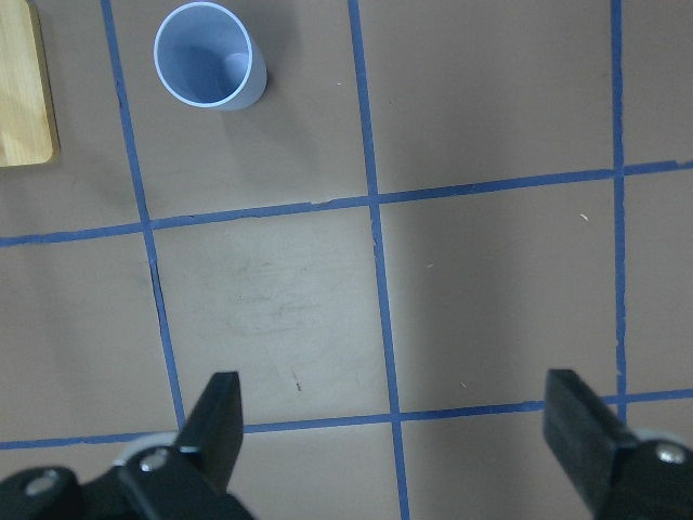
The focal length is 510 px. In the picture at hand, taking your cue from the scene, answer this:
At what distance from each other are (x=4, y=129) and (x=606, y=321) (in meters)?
0.634

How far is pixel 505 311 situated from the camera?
1.698ft

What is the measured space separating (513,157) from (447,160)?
0.063 metres

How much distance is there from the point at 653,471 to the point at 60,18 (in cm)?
58.8

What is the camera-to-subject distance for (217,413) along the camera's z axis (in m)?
0.122

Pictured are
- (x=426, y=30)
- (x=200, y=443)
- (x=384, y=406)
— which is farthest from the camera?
(x=384, y=406)

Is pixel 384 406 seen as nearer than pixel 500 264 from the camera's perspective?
No

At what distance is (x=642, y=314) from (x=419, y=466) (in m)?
0.282

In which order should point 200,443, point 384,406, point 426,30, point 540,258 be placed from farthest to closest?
point 384,406, point 540,258, point 426,30, point 200,443

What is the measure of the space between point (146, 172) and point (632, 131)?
0.476m

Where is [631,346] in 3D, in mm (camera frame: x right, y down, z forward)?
(282, 90, 517)

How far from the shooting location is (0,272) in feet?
1.778

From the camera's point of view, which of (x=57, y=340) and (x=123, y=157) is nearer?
(x=123, y=157)

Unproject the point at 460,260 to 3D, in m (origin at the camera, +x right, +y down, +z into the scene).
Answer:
(0.106, 0.002, 0.510)

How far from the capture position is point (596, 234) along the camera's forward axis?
498 mm

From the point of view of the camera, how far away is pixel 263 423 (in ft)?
1.829

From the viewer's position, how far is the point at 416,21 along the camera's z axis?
1.542ft

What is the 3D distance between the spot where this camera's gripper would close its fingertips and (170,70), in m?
0.355

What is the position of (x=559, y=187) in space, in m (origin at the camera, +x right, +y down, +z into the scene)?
(0.198, -0.068, 0.492)

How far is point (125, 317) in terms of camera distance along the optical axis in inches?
21.40

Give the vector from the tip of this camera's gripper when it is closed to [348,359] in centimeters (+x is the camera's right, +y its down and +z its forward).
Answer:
(-1.9, 6.8, 37.8)

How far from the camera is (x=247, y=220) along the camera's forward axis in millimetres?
515

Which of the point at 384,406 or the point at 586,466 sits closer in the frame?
the point at 586,466

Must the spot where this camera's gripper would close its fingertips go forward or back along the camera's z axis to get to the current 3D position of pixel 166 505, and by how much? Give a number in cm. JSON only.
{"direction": "back", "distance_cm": 7.7}

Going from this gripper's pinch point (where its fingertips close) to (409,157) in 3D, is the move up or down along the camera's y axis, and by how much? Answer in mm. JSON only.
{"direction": "up", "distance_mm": 136}

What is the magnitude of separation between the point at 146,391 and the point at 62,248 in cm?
17.8

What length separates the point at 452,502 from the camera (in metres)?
0.562
